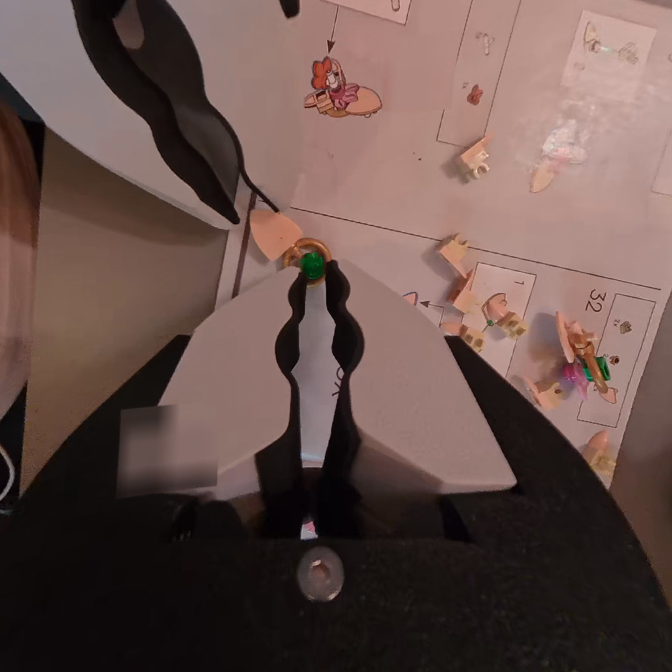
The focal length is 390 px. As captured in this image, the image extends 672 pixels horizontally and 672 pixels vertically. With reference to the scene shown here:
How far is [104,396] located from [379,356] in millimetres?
127

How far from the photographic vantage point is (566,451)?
0.072 metres

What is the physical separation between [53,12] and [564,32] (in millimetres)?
160

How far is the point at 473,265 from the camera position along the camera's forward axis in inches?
6.13

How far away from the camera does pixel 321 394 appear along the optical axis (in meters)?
0.165

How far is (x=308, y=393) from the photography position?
0.165 metres

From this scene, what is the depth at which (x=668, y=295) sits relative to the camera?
163 millimetres

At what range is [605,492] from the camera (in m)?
0.066

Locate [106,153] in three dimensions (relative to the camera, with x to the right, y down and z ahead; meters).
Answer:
(-0.060, -0.048, 0.097)

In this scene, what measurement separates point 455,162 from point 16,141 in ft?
0.752

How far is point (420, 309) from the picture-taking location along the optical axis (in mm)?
159

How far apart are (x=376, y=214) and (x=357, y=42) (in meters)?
0.061

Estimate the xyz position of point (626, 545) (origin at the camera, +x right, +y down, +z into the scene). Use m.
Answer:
(0.041, 0.029, 0.060)

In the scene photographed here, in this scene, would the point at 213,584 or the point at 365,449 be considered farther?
the point at 365,449

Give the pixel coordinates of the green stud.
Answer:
(312,266)

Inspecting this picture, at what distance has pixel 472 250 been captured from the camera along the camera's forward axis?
154 millimetres

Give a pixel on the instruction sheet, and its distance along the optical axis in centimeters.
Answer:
[515, 187], 14.9 centimeters
